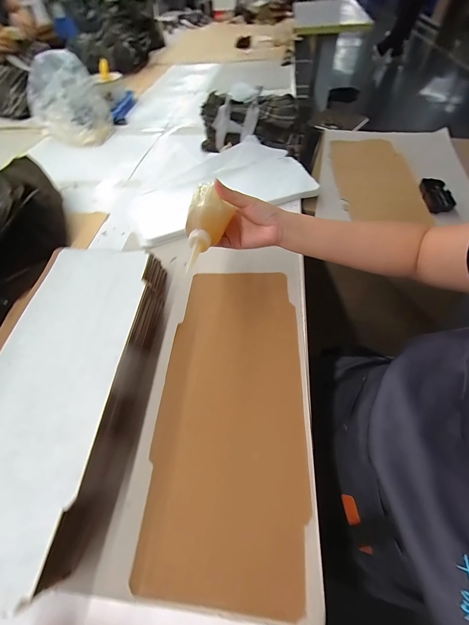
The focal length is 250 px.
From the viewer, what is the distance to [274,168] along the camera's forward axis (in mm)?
634

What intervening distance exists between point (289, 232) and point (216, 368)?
0.794ft

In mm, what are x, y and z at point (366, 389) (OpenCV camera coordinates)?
(209, 123, 403)

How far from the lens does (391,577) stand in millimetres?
331

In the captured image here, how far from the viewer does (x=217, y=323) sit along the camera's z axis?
432mm

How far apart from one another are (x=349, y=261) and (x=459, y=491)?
304mm

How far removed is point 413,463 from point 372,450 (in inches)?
1.72

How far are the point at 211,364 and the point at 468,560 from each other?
1.073 ft

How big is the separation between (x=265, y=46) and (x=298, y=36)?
20.14 inches

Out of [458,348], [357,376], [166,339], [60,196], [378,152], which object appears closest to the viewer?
[458,348]

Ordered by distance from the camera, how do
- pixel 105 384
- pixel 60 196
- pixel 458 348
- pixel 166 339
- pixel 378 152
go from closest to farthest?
1. pixel 458 348
2. pixel 105 384
3. pixel 166 339
4. pixel 60 196
5. pixel 378 152

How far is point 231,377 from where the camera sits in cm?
40.9

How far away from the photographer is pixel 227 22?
1.753 meters

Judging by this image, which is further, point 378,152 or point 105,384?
point 378,152

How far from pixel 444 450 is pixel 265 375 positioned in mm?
230

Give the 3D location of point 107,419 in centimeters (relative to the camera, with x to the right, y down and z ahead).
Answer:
(-16.1, 13.6, 32.3)

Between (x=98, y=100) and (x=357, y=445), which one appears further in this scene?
(x=98, y=100)

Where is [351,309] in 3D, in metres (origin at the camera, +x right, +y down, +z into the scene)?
(0.369, -0.010, 0.804)

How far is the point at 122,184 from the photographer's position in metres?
0.654

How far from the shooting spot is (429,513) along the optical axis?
236mm

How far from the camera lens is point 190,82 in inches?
43.20

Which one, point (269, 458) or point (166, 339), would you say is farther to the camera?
point (166, 339)

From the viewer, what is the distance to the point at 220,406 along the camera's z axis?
39.1 cm
